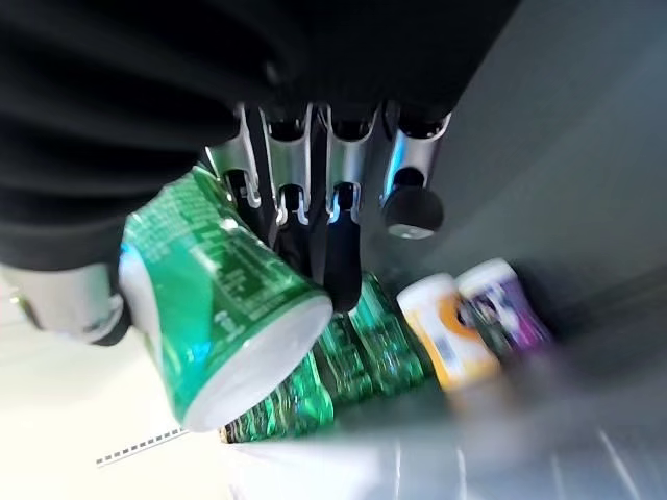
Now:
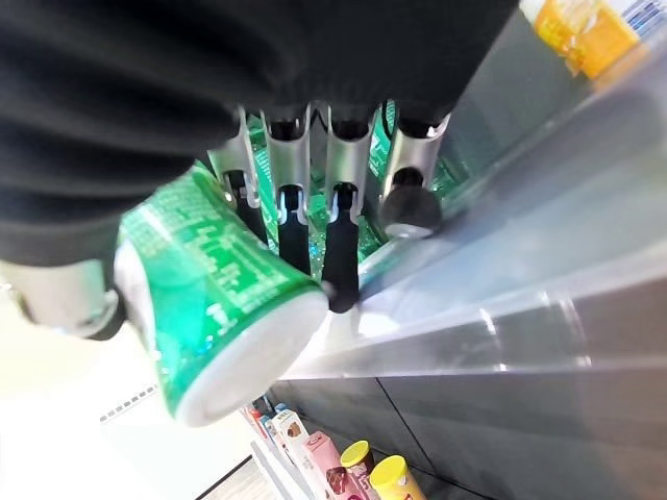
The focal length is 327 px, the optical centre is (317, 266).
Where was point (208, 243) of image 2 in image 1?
moved
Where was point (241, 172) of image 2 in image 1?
on the gripper
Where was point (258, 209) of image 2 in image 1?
on the gripper
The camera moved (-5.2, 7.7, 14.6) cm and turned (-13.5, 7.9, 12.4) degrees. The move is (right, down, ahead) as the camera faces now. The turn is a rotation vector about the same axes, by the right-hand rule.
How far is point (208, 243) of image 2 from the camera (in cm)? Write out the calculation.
Same point in image 1: it moved, so can't triangulate
Depth by eye ≈ 9.4 cm
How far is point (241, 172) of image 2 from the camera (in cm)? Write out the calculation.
Same point in image 1: it moves with the camera, so can't triangulate
Depth by eye ≈ 12.0 cm
